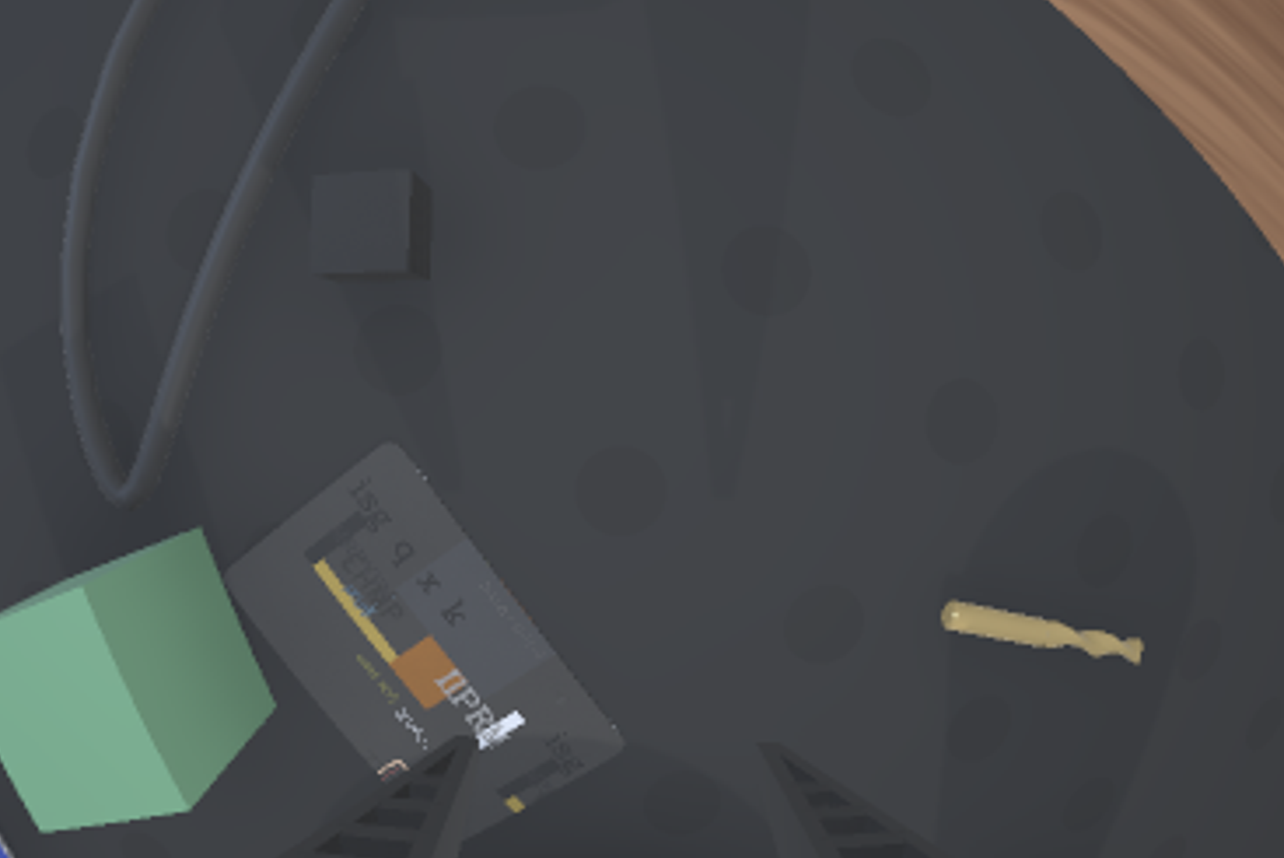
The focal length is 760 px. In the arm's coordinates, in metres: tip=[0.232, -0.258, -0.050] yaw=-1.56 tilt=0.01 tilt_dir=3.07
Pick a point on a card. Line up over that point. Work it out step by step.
Card: at (418, 639)
Where the gripper would land: (613, 674)
Offset right in the image ≈ -0.043 m
Offset up in the image ≈ 0.006 m
Image right, in the arm's axes = (cos(yaw), sin(yaw)) = (cos(-1.56), sin(-1.56)) = (0.011, -1.000)
Image up, in the arm's axes = (-sin(yaw), cos(yaw)) = (1.000, 0.011)
Move = offset right × image right + offset up × image up = -0.043 × (0.011, -1.000) + 0.006 × (1.000, 0.011) = (0.006, 0.043) m
Target = tip + move = (0.232, -0.258) + (0.006, 0.043) = (0.238, -0.215) m
Distance to move = √(0.006² + 0.043²) = 0.043 m
Lined up to begin with (within 0.02 m)? 0.043 ≥ 0.02, so no
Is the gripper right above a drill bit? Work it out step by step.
Drill bit: at (1033, 632)
Where the gripper would land: (613, 674)
Offset right in the image ≈ 0.097 m
Offset up in the image ≈ 0.013 m
Image right, in the arm's axes = (cos(yaw), sin(yaw)) = (cos(-1.56), sin(-1.56)) = (0.011, -1.000)
Image up, in the arm's axes = (-sin(yaw), cos(yaw)) = (1.000, 0.011)
Move = offset right × image right + offset up × image up = 0.097 × (0.011, -1.000) + 0.013 × (1.000, 0.011) = (0.014, -0.097) m
Target = tip + move = (0.232, -0.258) + (0.014, -0.097) = (0.246, -0.355) m
Distance to move = √(0.014² + (-0.097)²) = 0.098 m
Lined up (within 0.02 m)? 0.098 ≥ 0.02, so no
